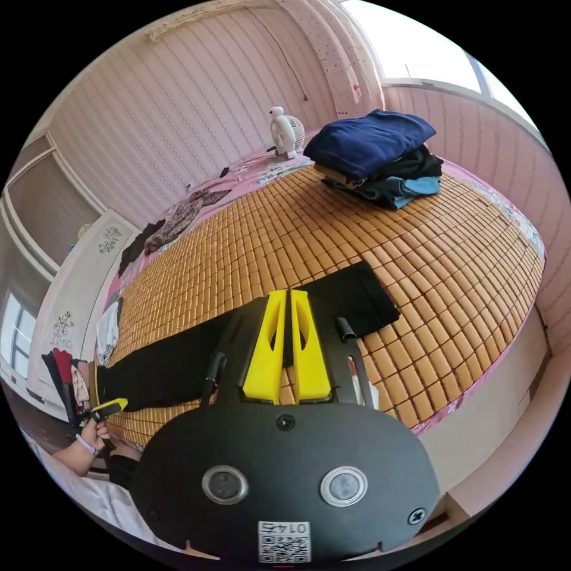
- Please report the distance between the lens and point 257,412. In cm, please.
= 4.5
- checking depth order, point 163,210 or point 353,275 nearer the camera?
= point 353,275
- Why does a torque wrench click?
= It clicks to tell you the set torque has been reached, so you stop before overtightening.
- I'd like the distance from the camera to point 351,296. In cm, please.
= 22.2
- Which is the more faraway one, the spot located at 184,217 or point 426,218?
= spot located at 184,217
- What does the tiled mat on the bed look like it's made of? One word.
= Bamboo
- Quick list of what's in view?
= A bed with a tiled mat, a stack of folded clothes, black trousers laid flat, a small white fan, a person's arm, and a gripper with yellow fingers.
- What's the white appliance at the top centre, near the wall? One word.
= Fan
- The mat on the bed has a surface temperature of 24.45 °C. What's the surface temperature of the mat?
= The mat's surface is at 24.45 °C.
